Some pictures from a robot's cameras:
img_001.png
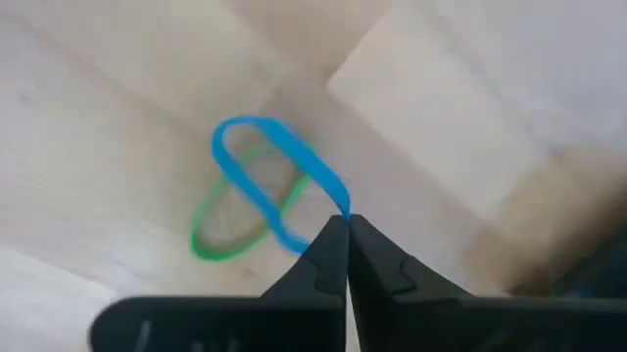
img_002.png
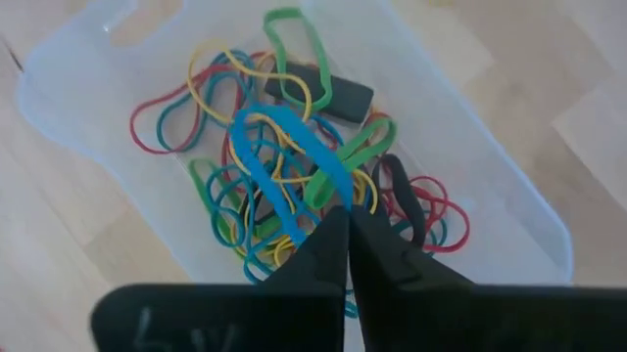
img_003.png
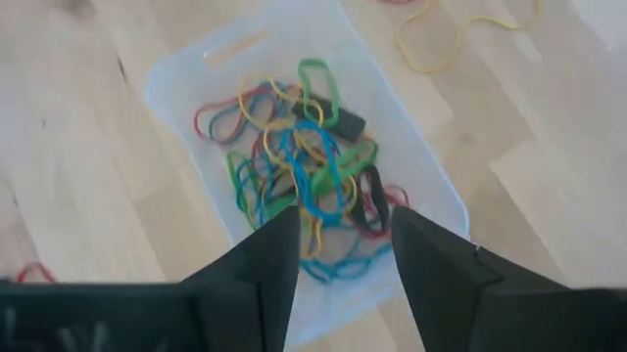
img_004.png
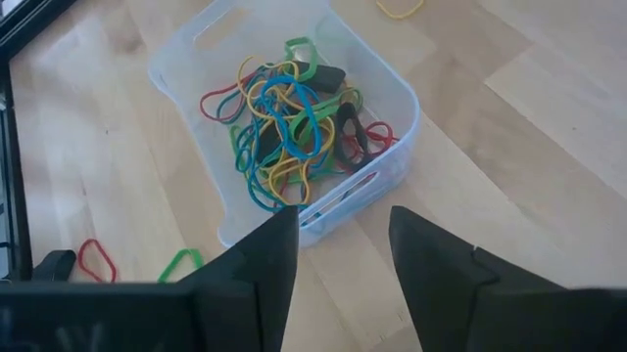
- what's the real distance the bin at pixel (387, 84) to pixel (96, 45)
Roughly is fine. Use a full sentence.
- The Euclidean distance from the bin at pixel (387, 84) to pixel (96, 45) measures 17 inches.
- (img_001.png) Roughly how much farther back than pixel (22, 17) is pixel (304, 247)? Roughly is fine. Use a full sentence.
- Taking pixel (22, 17) as the reference, pixel (304, 247) is farther away by 2 inches.
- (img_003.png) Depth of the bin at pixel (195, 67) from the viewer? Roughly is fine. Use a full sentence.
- The distance between the lens and the bin at pixel (195, 67) is 12 inches.
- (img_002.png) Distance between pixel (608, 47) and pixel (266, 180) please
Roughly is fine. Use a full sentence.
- From pixel (608, 47) to pixel (266, 180) it is 8 inches.
